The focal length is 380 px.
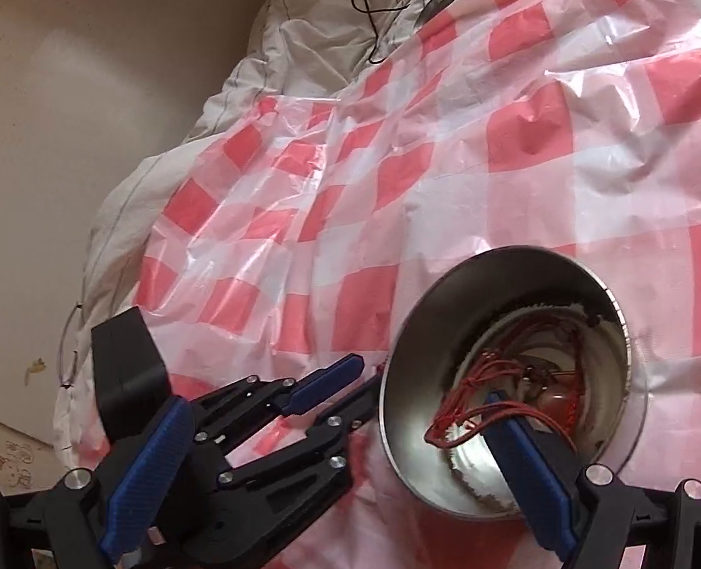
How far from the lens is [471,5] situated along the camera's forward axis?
29.9 cm

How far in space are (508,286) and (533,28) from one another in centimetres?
21.4

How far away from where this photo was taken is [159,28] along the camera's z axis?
693 millimetres

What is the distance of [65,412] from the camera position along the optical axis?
1.443ft

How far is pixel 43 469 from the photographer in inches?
20.83

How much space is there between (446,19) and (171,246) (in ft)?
1.317

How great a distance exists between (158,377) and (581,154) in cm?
21.6

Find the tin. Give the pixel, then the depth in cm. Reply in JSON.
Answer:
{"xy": [411, 376], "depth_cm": 15.6}

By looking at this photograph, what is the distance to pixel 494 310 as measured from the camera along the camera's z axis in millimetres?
154

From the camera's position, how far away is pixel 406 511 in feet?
0.550

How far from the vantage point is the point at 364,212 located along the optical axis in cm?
30.5

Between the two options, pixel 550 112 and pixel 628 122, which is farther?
pixel 550 112

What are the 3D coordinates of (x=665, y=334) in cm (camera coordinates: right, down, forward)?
(11.9, 1.7, 10.7)

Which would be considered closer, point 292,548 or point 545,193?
point 545,193

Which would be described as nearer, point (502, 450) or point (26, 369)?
point (502, 450)

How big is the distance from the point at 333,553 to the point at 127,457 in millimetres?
169

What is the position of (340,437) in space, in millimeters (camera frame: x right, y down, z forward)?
(-4, 74, 176)

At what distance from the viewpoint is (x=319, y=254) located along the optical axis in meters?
0.336
